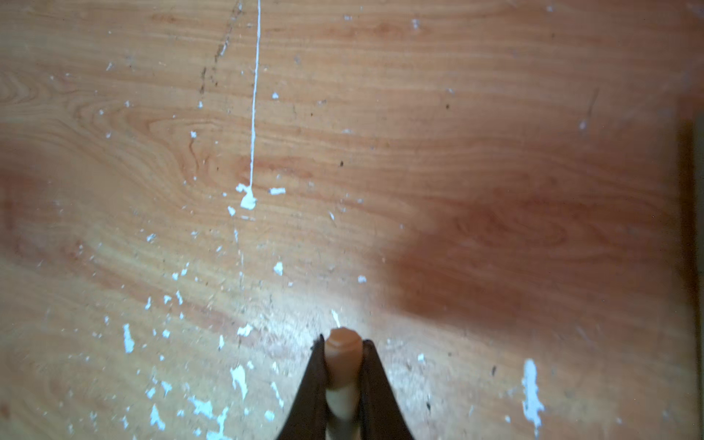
Depth estimate for the beige pen at <342, 396>, please.
Answer:
8.0 centimeters
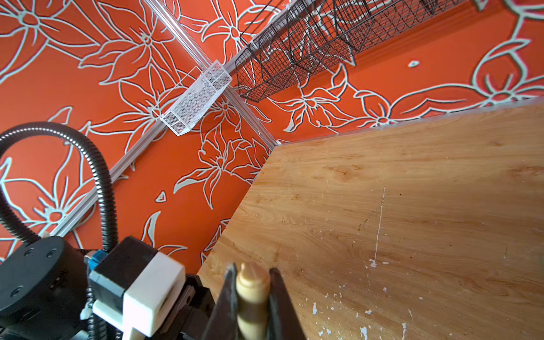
Depth estimate for the beige cap at <251, 303>, please.
Answer:
7.6 centimeters
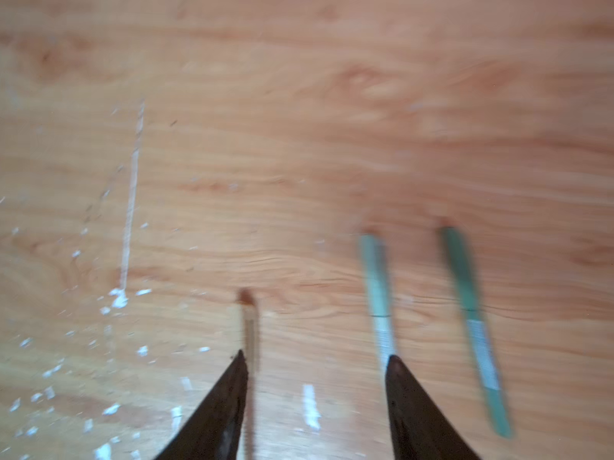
Depth estimate for the pale green pen at <377, 286>, please.
Answer:
19.5 centimeters
